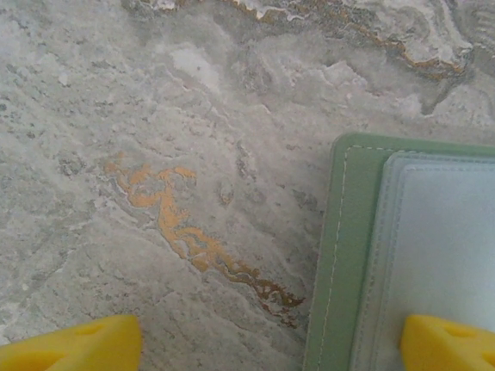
The sage-green card holder at (341,259): left or right of the hand? Tell me briefly. Answer: The sage-green card holder at (341,259)? right.
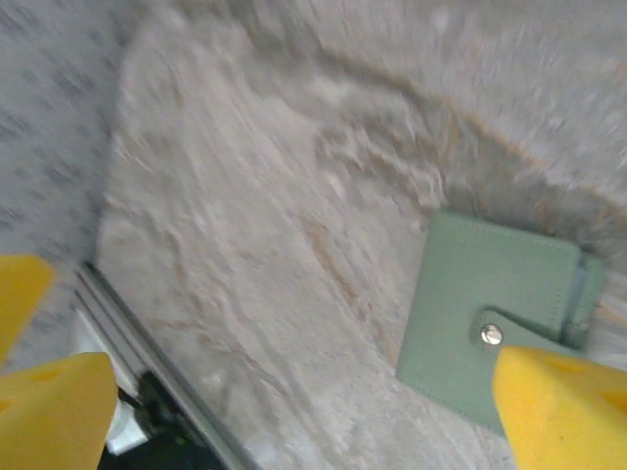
The card holder at (490,318): left or right of the hand? Tell me briefly. Answer: The card holder at (490,318)? right.
